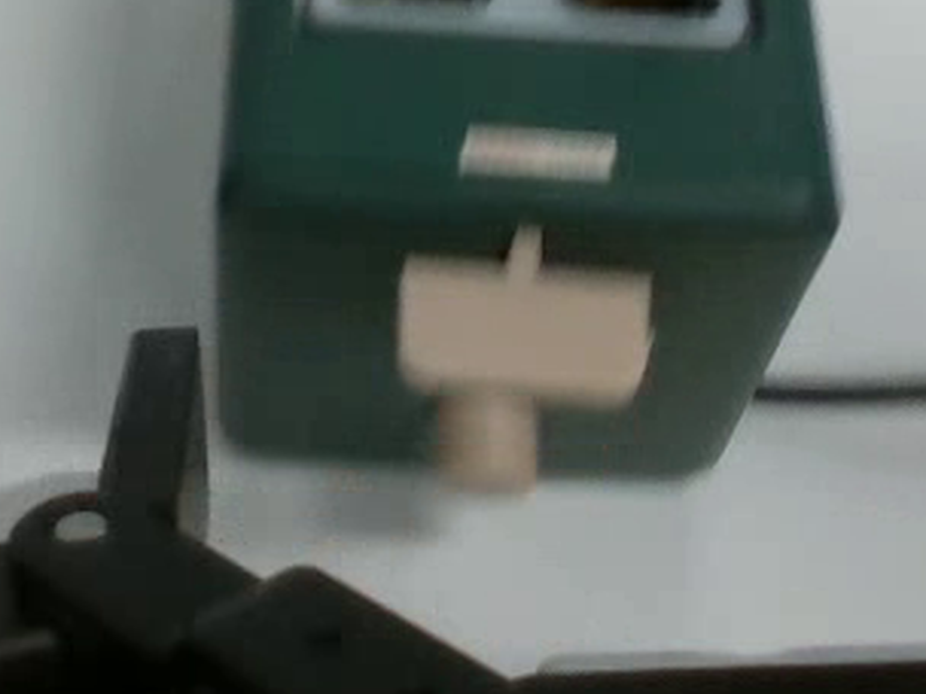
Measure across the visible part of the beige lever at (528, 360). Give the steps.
Physical span ≈ 4.9 cm
Endpoints: (400, 360), (647, 360)
Span in the image = 647 - 400 = 247 px
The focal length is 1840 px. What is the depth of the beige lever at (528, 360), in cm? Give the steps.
Depth = focal length × physical span / span in the image = 1840 × 4.9 / 247 = 36.5 cm
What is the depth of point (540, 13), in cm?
38.7
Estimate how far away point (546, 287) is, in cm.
37.2
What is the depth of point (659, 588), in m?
0.487
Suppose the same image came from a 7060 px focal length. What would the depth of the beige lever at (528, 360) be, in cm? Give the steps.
Depth = focal length × physical span / span in the image = 7060 × 4.9 / 247 = 140.1 cm
